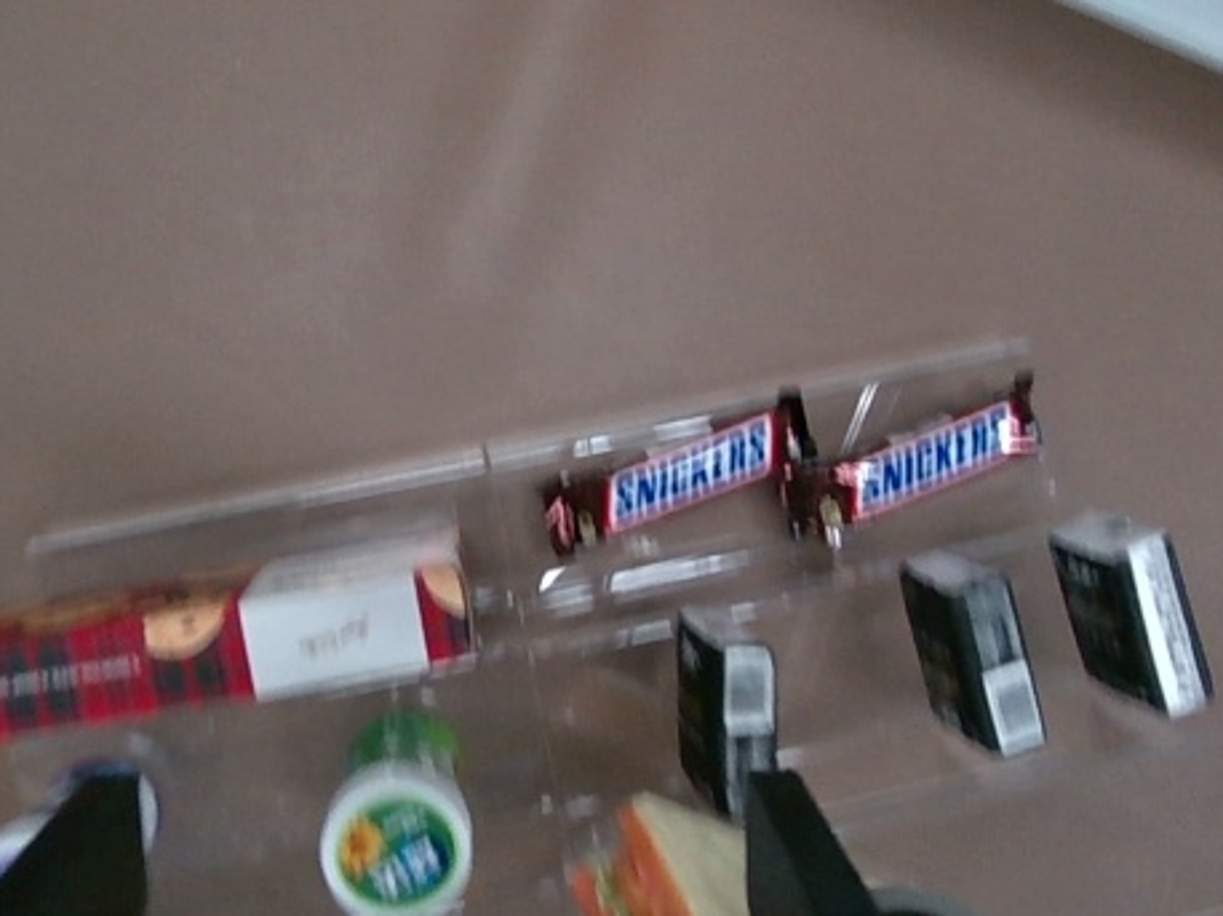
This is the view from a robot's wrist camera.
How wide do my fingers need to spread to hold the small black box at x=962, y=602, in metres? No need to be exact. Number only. 0.04
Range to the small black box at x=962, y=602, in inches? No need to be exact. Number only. 16
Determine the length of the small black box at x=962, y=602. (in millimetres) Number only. 82
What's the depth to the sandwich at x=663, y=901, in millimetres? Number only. 351
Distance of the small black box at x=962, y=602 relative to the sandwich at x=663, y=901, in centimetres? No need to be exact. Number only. 17
